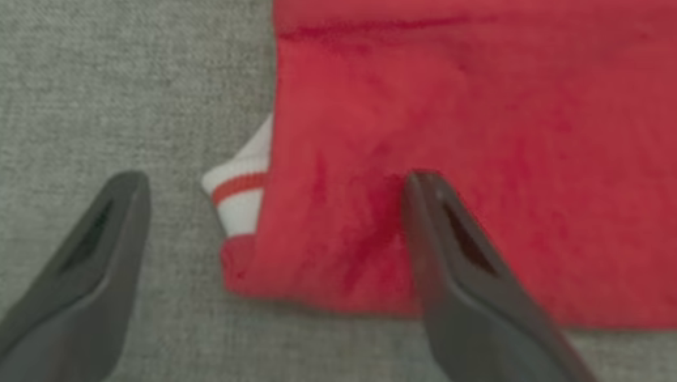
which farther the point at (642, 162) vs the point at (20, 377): The point at (642, 162).
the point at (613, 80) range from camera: 4.4 in.
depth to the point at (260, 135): 4.5 in.
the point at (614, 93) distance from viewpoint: 4.4 in.
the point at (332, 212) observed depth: 4.1 in.
